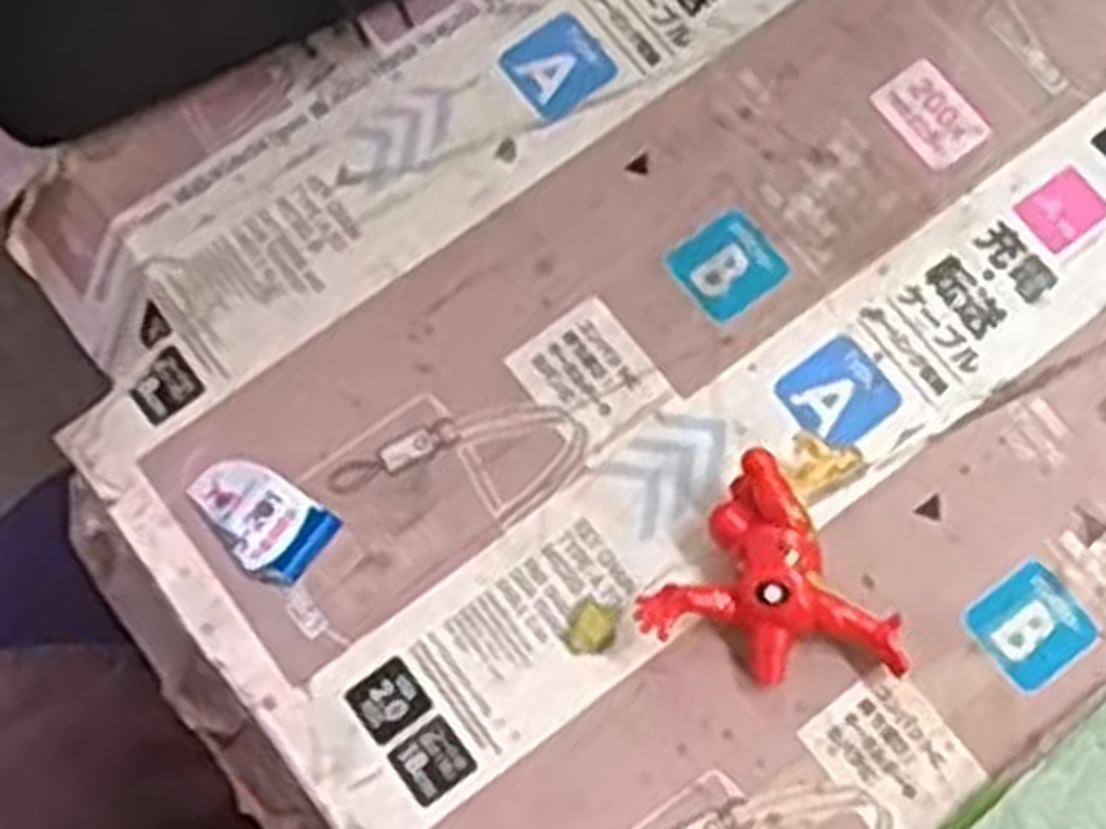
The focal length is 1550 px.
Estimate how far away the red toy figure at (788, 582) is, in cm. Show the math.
Opposite edges: (707, 520), (910, 669)
Real size ≈ 4.8 cm
Apparent size = √((910 − 707)² + (669 − 520)²) = 252 px
Distance from the camera = focal length × real size / apparent size = 1550 × 4.8 / 252 = 29.5 cm
